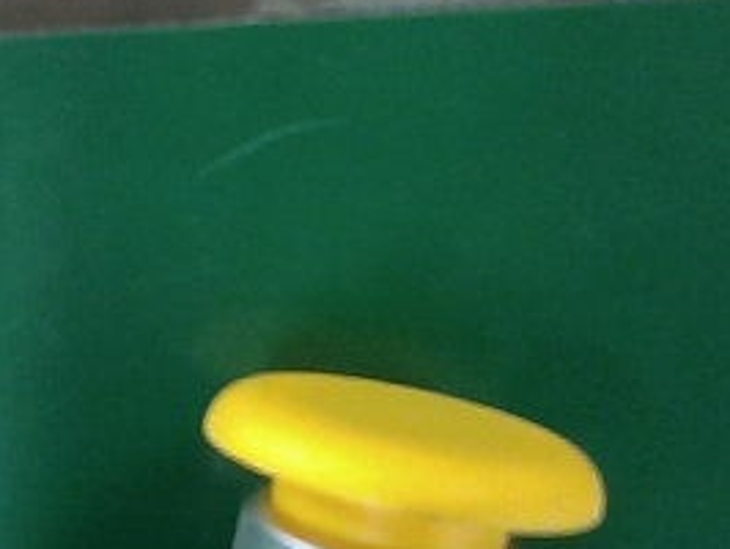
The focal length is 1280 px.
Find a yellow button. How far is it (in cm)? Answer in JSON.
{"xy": [410, 481], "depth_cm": 12.1}
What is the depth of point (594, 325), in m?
0.150
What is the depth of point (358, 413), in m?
0.130
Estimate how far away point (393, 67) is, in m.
0.143
